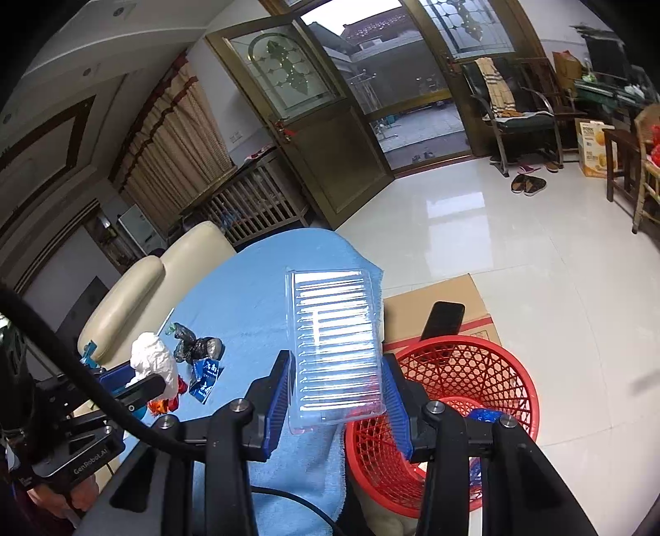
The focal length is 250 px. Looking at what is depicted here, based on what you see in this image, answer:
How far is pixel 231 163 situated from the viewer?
8.740ft

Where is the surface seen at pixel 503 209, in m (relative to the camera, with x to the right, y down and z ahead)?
(1.063, -0.505, 1.265)

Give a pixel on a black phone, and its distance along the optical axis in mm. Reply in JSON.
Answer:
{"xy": [444, 320], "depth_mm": 456}

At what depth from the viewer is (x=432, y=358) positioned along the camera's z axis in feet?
1.104

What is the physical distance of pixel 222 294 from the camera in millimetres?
708

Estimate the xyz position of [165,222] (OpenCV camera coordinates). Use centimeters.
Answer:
(-291.3, -117.5, 358.6)

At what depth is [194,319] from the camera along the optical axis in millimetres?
695

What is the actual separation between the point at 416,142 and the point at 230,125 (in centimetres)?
211.0

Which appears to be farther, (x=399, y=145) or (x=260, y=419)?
(x=399, y=145)

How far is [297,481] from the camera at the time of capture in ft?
0.745

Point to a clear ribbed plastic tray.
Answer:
(334, 342)

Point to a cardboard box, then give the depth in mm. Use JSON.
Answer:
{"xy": [437, 297], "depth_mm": 518}

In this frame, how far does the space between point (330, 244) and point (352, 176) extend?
5.906 feet

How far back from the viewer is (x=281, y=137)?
1.623m

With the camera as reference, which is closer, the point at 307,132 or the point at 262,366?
the point at 262,366

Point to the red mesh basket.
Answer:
(474, 371)

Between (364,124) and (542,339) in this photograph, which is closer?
(542,339)

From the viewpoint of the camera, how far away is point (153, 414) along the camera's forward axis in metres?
0.414

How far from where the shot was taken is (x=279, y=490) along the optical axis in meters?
0.220

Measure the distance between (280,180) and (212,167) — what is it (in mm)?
1420

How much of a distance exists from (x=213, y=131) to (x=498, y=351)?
329.9 centimetres
